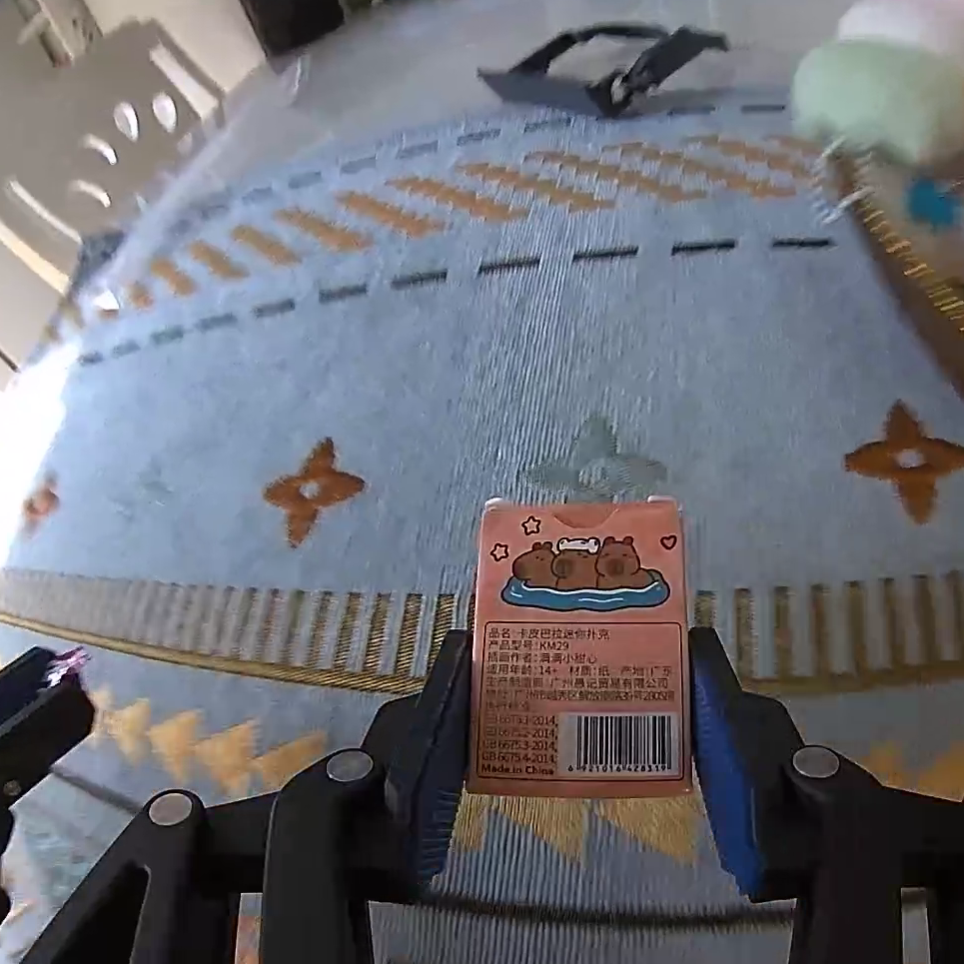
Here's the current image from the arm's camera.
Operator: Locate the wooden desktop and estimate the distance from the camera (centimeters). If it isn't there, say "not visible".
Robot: not visible
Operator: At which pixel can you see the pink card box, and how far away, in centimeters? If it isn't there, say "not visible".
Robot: (579, 641), 10.7 centimetres
